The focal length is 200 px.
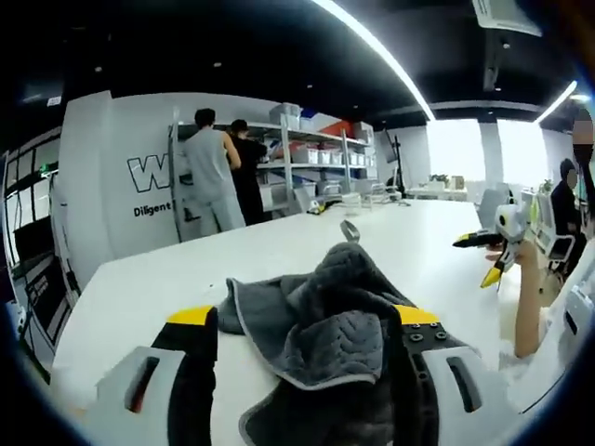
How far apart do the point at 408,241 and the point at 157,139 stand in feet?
9.278

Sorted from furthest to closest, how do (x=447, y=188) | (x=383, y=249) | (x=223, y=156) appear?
(x=447, y=188) → (x=223, y=156) → (x=383, y=249)

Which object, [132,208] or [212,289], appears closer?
[212,289]

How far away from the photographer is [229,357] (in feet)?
0.740

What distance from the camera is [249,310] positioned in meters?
0.322

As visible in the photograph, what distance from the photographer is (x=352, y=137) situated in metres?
4.912

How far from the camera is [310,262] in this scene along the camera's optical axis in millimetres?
564

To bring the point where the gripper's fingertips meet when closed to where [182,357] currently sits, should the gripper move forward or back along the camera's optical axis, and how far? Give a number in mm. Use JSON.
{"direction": "back", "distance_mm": 65}

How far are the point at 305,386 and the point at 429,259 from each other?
1.618ft

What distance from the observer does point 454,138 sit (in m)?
4.207

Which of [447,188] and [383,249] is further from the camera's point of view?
[447,188]

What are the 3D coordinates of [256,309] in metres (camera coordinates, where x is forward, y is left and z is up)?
(0.329, 0.082, -0.159)

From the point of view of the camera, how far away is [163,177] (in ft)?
6.678

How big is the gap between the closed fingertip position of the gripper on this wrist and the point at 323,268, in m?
0.105

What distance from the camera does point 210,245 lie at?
2.718ft

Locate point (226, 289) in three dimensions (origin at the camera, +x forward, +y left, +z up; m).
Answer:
(0.436, 0.182, -0.163)

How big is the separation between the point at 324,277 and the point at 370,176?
5.266 meters

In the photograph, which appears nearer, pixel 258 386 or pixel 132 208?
pixel 258 386

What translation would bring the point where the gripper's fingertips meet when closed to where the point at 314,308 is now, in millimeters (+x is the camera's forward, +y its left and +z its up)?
(80, -17, -45)

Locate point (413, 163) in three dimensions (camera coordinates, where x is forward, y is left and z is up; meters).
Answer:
(5.338, -3.553, 1.858)

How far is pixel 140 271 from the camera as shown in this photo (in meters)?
0.529

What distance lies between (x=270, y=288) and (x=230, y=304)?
0.329 feet

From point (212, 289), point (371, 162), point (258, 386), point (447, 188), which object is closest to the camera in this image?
point (258, 386)

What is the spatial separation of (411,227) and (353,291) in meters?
0.721

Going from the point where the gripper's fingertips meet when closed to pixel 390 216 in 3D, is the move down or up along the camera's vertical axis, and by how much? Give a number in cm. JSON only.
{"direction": "up", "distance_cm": 8.9}

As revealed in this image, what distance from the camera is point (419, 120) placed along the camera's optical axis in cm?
472.6

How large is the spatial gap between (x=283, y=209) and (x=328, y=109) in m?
2.743
